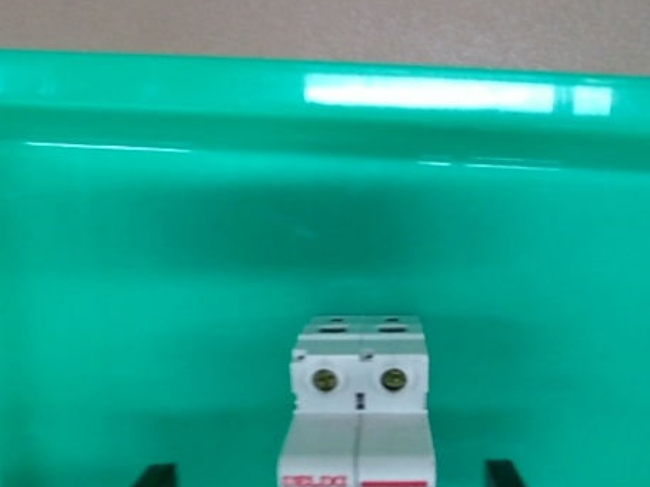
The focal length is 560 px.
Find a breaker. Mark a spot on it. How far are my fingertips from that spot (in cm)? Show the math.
Where the fingertips would meet: pixel (331, 474), depth ≈ 16.4 cm
Breaker: pixel (357, 486), depth ≈ 12.5 cm
Forward = object depth - fingertip depth = 12.5 - 16.4 = -3.9 cm
Right of the fingertips ≈ 0.9 cm
Down from the fingertips ≈ -1.2 cm
Total distance = √(forward² + right² + down²) = √((-3.9)² + 0.9² + (-1.2)²) = 4.2 cm
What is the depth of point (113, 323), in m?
0.188
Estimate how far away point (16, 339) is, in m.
0.191
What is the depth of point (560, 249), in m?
0.177
